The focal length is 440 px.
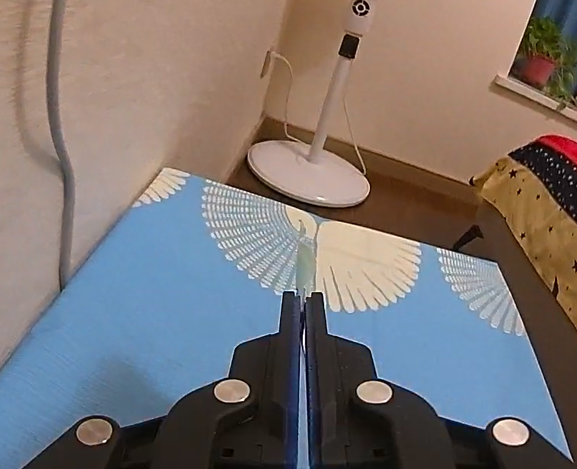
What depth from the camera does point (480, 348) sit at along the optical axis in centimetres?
41.1

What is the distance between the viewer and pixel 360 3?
42.33 inches

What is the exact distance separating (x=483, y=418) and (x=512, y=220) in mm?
755

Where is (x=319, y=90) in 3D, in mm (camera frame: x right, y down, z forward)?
(105, -491, 1447)

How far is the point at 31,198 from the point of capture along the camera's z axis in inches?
9.67

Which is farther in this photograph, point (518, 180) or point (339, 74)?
point (339, 74)

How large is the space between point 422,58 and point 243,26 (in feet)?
2.77

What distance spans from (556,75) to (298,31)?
3.670ft

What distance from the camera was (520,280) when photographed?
858mm

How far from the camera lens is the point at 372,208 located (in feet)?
4.39

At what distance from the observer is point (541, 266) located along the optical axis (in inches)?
31.17

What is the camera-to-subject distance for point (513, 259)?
0.92 meters

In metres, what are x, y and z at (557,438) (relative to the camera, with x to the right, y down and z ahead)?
(0.238, 0.191, 0.312)

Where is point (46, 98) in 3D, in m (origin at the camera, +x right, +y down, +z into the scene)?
(-0.132, -0.071, 0.205)

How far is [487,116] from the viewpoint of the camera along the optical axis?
1.42 m

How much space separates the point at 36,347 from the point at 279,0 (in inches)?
38.87

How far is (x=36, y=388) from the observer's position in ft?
0.81

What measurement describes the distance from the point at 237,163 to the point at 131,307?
0.94m

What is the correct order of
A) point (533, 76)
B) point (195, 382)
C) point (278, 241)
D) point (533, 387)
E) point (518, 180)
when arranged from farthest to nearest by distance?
point (533, 76), point (518, 180), point (278, 241), point (533, 387), point (195, 382)

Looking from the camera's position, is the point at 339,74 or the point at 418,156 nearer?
the point at 339,74

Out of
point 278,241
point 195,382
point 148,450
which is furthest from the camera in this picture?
point 278,241

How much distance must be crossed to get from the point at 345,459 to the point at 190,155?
634mm

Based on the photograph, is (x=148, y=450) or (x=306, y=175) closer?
(x=148, y=450)
